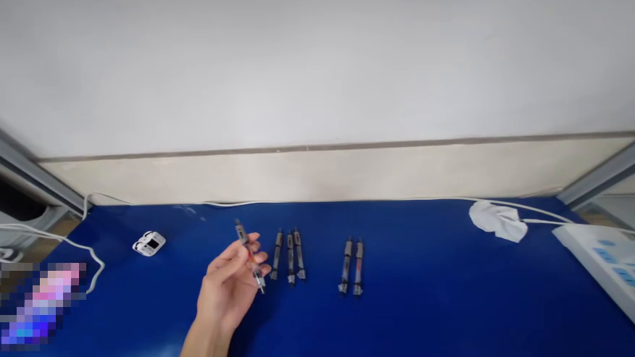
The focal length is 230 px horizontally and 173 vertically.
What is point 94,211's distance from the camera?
1.717 feet

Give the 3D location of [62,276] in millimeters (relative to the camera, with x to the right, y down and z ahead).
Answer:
(-471, 240, 339)

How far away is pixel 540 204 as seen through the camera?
617mm

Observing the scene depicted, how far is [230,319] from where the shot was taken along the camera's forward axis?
28.1cm

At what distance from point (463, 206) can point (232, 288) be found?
0.517 meters

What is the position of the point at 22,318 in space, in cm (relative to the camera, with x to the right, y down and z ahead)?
(-49.8, 31.5, 29.2)

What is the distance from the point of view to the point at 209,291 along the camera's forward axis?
0.899ft

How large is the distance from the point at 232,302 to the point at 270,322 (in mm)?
91

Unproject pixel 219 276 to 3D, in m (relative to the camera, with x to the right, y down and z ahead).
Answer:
(-0.131, 0.173, 0.280)

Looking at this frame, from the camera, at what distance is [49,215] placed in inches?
19.12

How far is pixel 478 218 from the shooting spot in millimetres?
528

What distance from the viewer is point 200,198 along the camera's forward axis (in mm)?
528

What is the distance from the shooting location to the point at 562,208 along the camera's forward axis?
2.026 ft

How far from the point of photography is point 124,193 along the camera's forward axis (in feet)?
1.667
